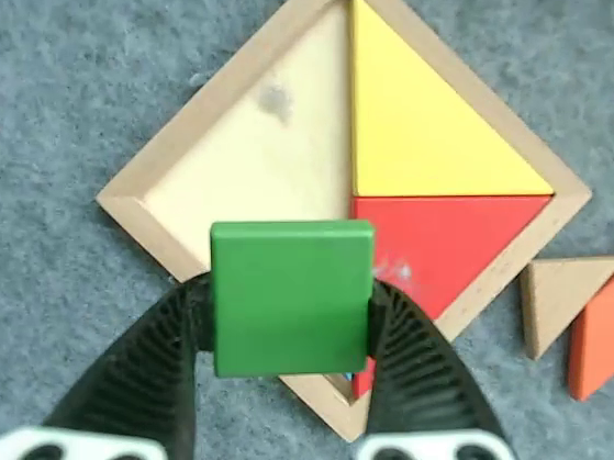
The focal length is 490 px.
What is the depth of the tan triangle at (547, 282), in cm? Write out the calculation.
True size ≈ 2.4 cm
Endpoints: (527, 264), (580, 310)
Size in the image = √((580 - 527)² + (310 - 264)²) = 70 px
Distance from the camera = focal length × true size / size in the image = 490 × 2.4 / 70 = 16.8 cm
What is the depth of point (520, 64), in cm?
17.9
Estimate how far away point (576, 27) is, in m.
0.18
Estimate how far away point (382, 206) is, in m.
0.17
